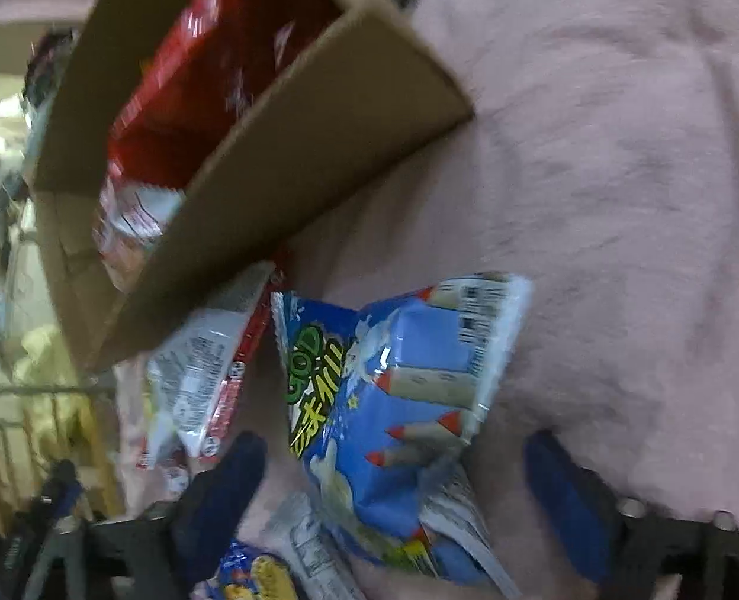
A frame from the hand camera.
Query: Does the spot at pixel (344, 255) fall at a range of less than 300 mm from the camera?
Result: Yep.
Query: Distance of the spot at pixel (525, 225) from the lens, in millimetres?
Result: That's 110 mm.
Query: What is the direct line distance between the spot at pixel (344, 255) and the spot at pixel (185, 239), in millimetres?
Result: ~69 mm
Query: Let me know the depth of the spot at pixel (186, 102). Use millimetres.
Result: Close to 80 mm.
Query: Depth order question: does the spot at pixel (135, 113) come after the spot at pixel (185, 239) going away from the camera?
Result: Nope.
